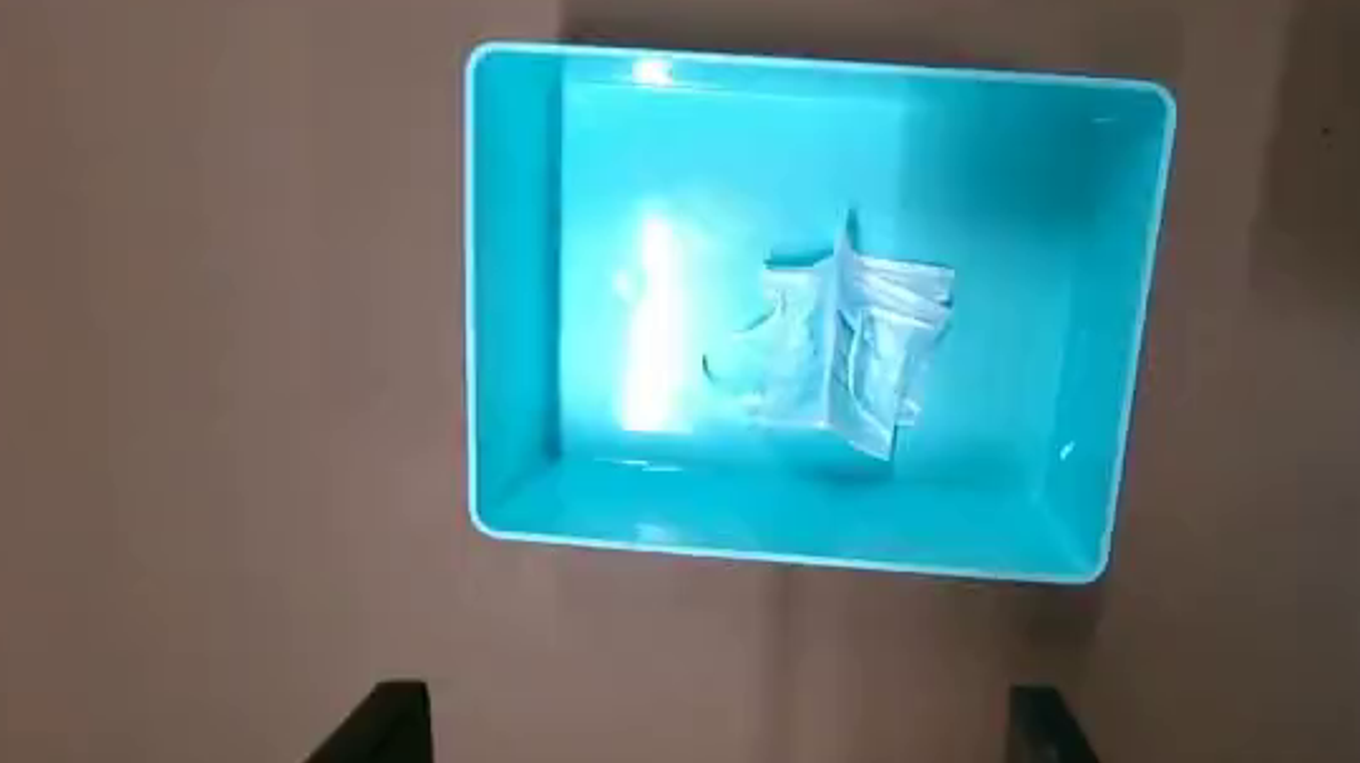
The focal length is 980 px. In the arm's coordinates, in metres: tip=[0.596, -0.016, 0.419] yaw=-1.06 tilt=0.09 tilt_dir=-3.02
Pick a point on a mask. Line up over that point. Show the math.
Mask: pixel (837, 346)
Spot straight below the gripper: (799, 322)
Offset right in the picture ≈ 0.022 m
Offset up in the picture ≈ -0.014 m
Picture right, in the arm's axes = (cos(yaw), sin(yaw)) = (cos(-1.06), sin(-1.06)) = (0.489, -0.872)
Picture up, in the arm's axes = (-sin(yaw), cos(yaw)) = (0.872, 0.489)
Move = offset right × picture right + offset up × picture up = 0.022 × (0.489, -0.872) + (-0.014) × (0.872, 0.489) = (-0.001, -0.026) m
New position = tip + move = (0.596, -0.016) + (-0.001, -0.026) = (0.595, -0.042) m
Distance to move = √((-0.001)² + (-0.026)²) = 0.026 m
Lined up already (within 0.02 m)? 0.026 ≥ 0.02, so no
